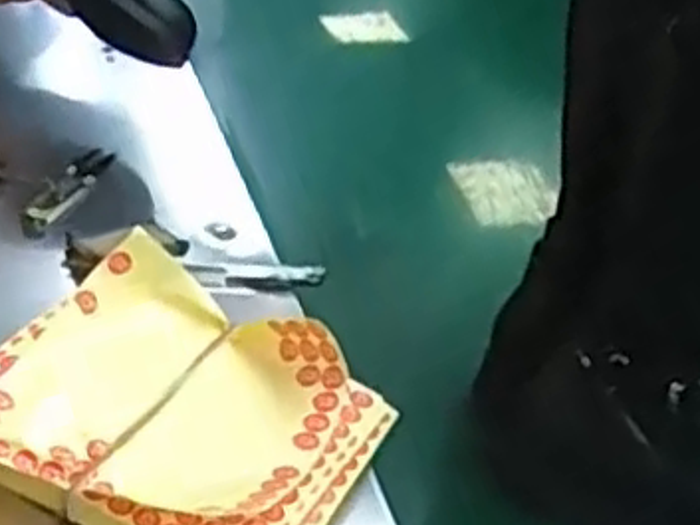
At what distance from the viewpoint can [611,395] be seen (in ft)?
1.952

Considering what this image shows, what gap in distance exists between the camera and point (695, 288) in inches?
21.65

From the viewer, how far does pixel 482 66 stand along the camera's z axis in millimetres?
1867

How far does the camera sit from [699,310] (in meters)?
0.553

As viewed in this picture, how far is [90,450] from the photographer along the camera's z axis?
0.537 metres

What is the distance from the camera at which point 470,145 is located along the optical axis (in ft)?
6.434

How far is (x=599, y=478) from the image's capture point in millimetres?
608

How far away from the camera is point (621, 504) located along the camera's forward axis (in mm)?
606

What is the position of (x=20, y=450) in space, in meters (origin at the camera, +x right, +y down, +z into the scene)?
(-0.152, 0.088, 0.522)

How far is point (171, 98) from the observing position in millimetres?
1493

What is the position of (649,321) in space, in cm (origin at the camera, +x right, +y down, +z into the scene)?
(13.2, 2.8, 56.9)

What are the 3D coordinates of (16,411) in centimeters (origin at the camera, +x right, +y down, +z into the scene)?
(-15.8, 7.1, 53.7)
